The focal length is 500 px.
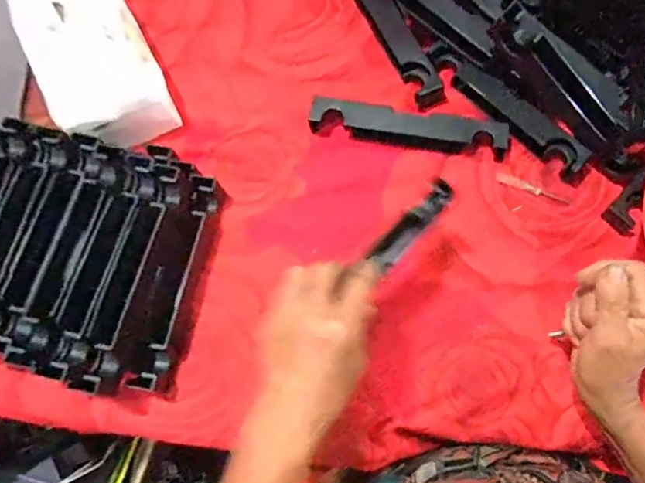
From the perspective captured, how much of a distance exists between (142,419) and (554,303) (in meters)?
0.377

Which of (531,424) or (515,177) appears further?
(515,177)

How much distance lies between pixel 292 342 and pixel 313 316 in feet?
0.073

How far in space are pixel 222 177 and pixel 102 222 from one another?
0.112 meters

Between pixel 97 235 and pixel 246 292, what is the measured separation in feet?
0.411

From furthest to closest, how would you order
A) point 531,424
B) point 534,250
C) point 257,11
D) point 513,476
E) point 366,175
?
point 257,11, point 366,175, point 534,250, point 531,424, point 513,476

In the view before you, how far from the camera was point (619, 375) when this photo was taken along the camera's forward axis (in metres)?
0.313

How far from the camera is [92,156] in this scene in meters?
0.495

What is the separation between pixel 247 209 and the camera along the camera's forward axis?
1.657 feet

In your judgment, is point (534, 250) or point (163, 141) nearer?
point (534, 250)

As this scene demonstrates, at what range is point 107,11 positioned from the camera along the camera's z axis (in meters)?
0.548

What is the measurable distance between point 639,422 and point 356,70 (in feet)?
1.411

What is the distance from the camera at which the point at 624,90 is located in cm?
43.9

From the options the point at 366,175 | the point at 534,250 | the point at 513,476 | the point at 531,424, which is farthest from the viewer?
the point at 366,175

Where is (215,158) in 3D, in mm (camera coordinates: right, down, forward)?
(-97, -76, 530)

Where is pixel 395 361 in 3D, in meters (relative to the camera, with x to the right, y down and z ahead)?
(0.067, 0.109, 0.433)

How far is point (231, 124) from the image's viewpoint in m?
0.544

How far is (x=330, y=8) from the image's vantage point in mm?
585

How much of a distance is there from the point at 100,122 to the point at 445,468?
446 mm

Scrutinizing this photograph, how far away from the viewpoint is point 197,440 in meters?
0.448

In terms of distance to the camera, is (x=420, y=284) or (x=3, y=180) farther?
(x=3, y=180)

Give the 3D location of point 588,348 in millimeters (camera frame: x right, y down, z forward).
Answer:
(189, 76, 318)

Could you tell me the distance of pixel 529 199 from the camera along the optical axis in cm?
46.5
